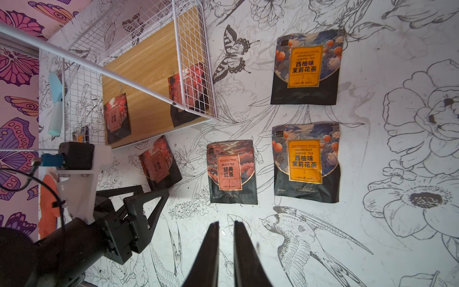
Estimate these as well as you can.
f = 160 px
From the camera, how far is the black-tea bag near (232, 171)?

approx. 24.8 cm

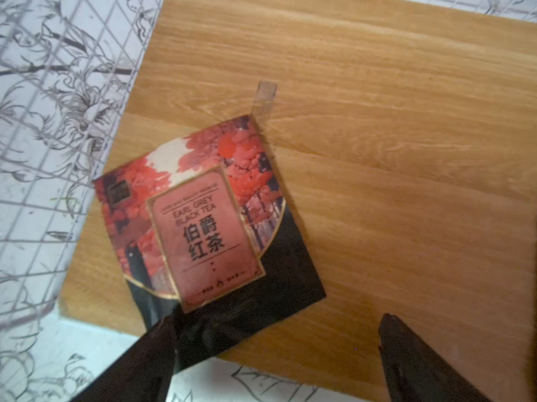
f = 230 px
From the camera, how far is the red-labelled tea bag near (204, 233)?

approx. 10.1 cm

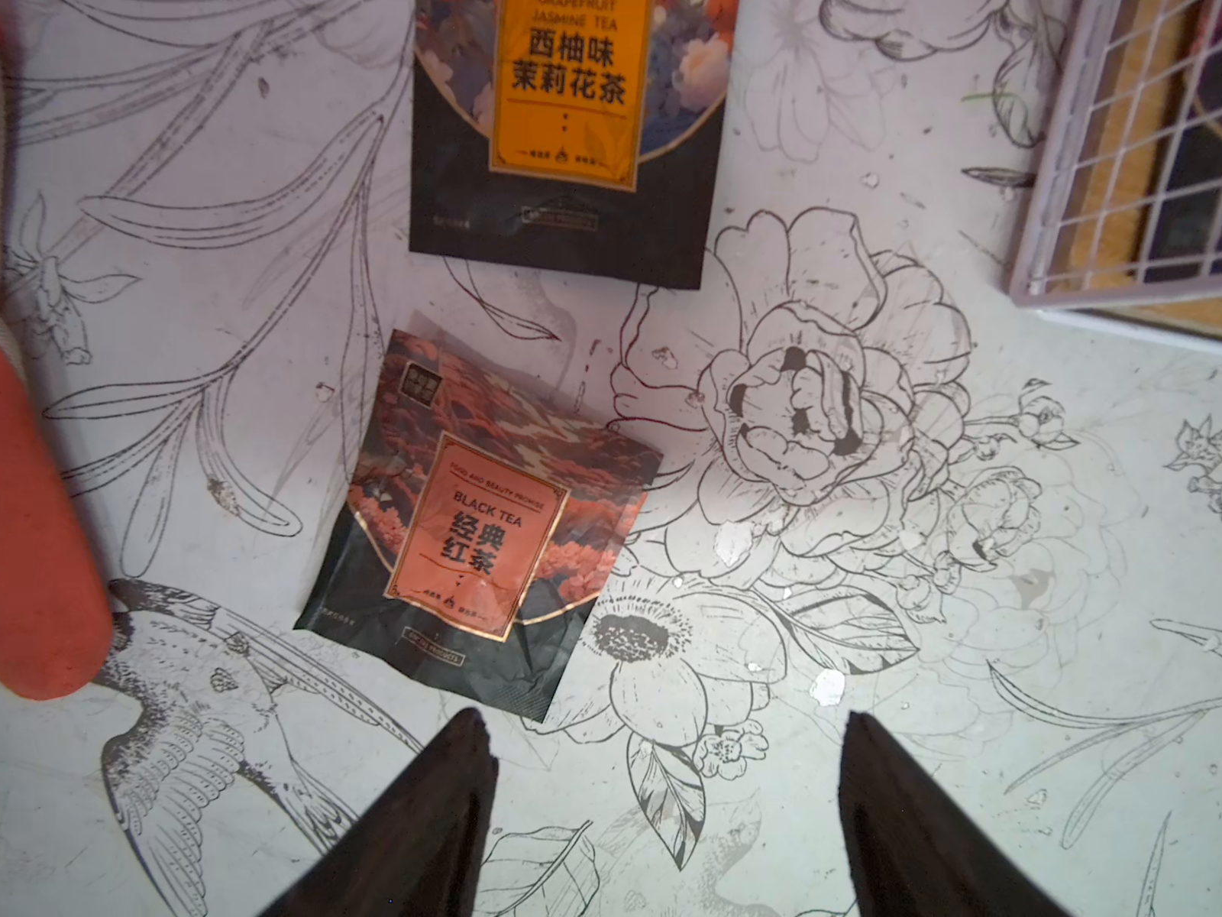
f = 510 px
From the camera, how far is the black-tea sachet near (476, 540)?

approx. 14.5 cm

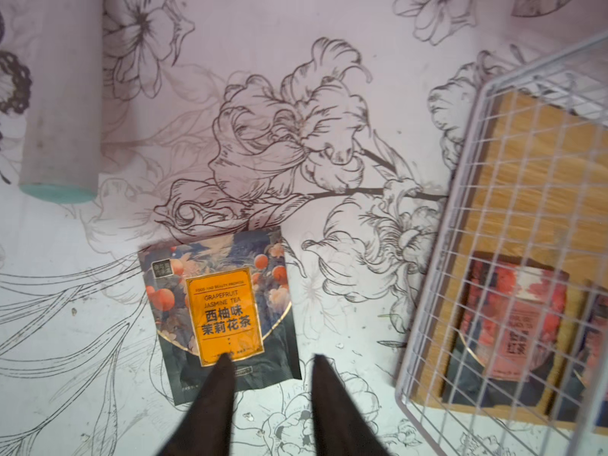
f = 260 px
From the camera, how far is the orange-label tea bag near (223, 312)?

approx. 14.5 cm

